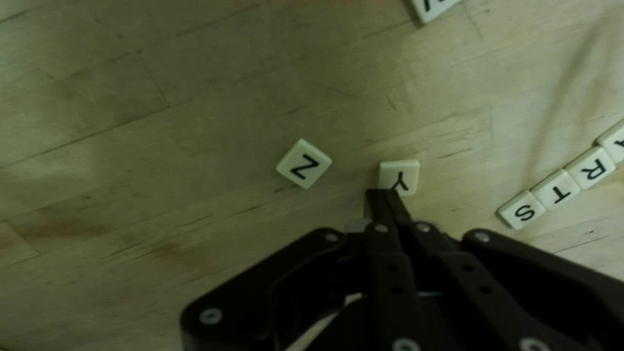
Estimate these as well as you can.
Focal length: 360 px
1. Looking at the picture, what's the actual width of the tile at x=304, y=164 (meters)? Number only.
0.019
